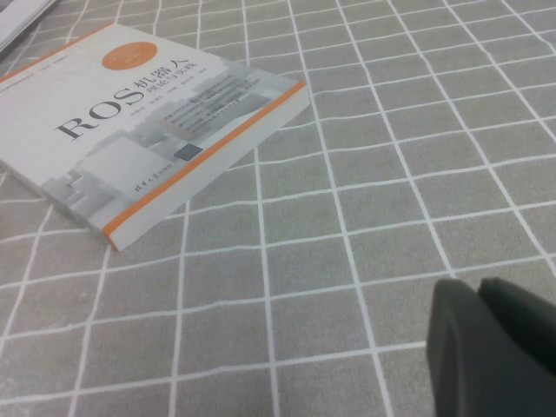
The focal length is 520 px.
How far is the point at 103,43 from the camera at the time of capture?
47.2cm

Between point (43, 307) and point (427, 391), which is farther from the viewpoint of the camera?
point (43, 307)

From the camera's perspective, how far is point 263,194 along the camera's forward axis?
32.3cm

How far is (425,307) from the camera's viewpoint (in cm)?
24.3

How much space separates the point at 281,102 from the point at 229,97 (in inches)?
1.58

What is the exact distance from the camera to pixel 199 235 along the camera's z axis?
30.6cm

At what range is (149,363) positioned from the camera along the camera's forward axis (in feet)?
0.820

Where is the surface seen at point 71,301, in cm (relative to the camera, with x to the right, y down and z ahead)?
(-10.9, 4.7, 28.9)

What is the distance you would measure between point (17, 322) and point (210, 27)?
0.336m

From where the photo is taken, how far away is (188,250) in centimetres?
29.8

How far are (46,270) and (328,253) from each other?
0.541 ft

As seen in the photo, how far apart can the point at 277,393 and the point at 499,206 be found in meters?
0.152

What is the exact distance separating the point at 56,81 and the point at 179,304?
0.840ft

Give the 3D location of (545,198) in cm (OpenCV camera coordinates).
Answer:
(14.3, -0.8, 27.7)

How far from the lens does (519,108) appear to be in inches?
13.23

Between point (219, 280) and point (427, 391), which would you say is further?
point (219, 280)

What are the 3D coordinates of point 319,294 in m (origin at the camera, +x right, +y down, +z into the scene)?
(0.024, 0.040, 0.260)

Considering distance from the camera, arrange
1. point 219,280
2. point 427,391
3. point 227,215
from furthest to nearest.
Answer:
point 227,215 > point 219,280 > point 427,391

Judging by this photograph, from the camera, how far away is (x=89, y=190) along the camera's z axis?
327 millimetres

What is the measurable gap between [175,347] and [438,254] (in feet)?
0.450

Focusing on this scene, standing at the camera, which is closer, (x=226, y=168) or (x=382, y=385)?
(x=382, y=385)

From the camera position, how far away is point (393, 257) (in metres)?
0.268

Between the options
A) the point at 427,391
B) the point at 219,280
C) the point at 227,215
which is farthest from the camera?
the point at 227,215
